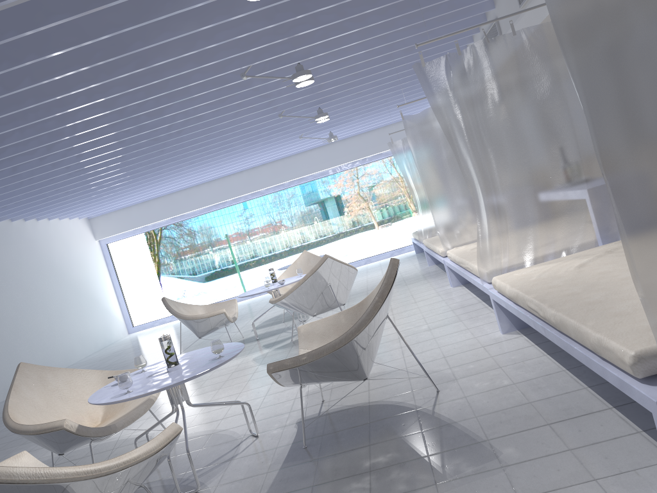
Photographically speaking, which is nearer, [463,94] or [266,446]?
[266,446]

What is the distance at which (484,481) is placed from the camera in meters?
2.02

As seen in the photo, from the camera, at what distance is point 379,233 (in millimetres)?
12774

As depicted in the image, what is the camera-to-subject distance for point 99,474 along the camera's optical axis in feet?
5.96

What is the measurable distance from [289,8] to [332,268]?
7.52ft

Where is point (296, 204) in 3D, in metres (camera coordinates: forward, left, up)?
(12.85, 0.72, 0.95)

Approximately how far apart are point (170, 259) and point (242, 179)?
10.7 ft

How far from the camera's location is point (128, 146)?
21.5ft

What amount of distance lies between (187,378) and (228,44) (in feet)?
8.95

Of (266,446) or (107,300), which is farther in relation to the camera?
(107,300)

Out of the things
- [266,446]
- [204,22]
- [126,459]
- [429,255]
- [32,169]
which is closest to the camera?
[126,459]

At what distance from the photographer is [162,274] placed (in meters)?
13.2

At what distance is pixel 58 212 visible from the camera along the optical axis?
376 inches

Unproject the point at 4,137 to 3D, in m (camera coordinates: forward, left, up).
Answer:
(4.85, 2.76, 0.93)

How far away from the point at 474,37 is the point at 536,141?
2.93m

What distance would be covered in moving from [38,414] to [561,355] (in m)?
2.96

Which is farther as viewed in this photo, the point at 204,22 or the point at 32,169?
the point at 32,169

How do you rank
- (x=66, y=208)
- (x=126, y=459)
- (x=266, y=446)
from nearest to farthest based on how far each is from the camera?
(x=126, y=459), (x=266, y=446), (x=66, y=208)

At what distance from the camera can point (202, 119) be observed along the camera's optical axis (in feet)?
20.1

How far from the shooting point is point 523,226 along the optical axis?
374 cm

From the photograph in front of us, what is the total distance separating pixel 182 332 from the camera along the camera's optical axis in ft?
29.9

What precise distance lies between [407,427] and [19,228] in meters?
8.34

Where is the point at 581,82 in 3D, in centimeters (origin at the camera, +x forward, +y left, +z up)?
(152, -68, 44)
